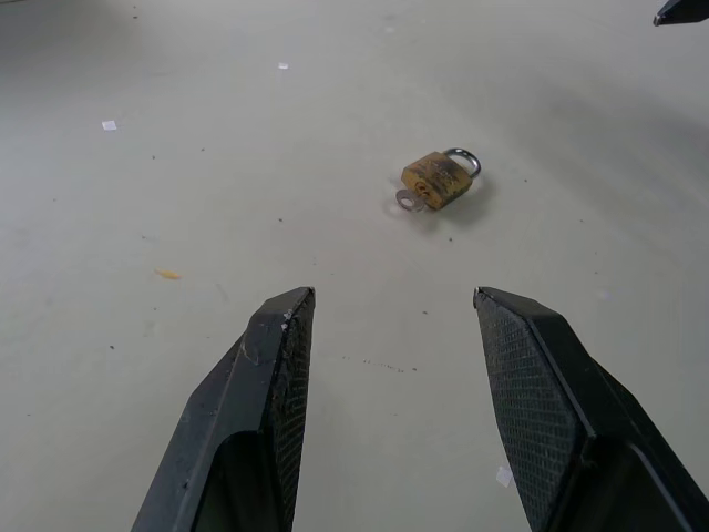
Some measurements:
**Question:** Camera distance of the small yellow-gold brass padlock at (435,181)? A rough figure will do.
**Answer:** It's roughly 18 cm from the lens.

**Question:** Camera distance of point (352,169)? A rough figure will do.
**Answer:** It's roughly 19 cm from the lens.

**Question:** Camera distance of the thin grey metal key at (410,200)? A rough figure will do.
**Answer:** It's roughly 18 cm from the lens.

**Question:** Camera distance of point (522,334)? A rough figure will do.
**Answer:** It's roughly 8 cm from the lens.

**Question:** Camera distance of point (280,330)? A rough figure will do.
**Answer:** It's roughly 7 cm from the lens.

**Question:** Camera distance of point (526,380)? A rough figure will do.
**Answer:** It's roughly 7 cm from the lens.

